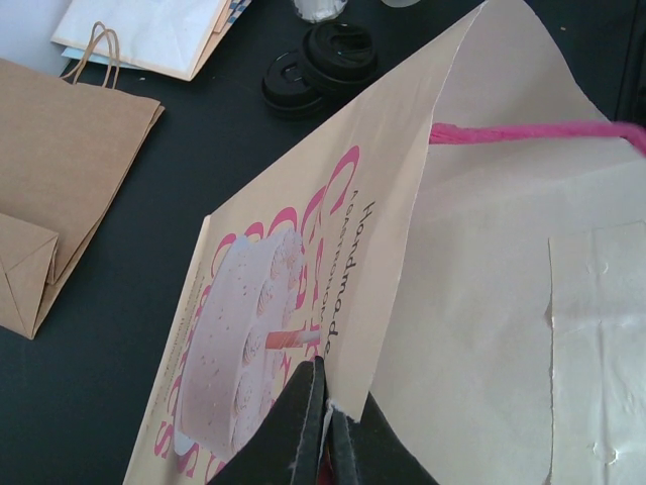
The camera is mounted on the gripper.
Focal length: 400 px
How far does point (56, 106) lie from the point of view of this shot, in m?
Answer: Roughly 0.503 m.
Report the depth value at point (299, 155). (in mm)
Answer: Roughly 206 mm.
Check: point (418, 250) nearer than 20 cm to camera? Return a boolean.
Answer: False
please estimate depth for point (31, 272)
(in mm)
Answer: Roughly 415 mm.
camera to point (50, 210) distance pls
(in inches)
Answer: Roughly 18.2 in.
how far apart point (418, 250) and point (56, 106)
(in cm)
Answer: Roughly 51.2 cm.
